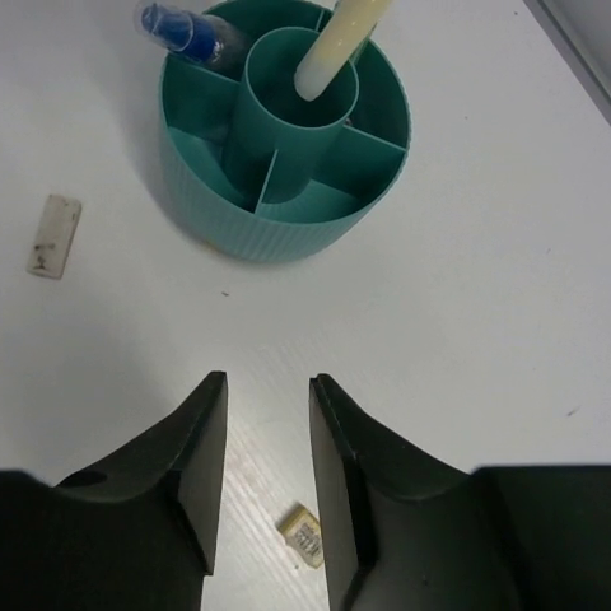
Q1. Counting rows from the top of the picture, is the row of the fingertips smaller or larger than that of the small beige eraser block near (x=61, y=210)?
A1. larger

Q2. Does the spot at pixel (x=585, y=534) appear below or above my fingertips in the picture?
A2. below

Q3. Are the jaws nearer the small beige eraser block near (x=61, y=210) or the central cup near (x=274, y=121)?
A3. central cup

